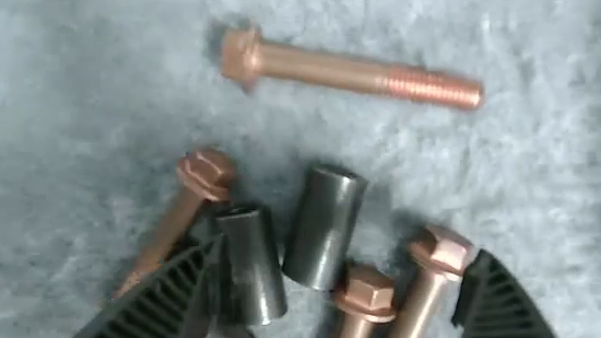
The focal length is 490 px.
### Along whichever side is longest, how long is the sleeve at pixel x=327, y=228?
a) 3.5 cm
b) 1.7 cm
a) 3.5 cm

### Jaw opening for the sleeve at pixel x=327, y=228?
1.7 cm

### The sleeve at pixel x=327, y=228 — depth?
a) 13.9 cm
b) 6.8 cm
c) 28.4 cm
a) 13.9 cm

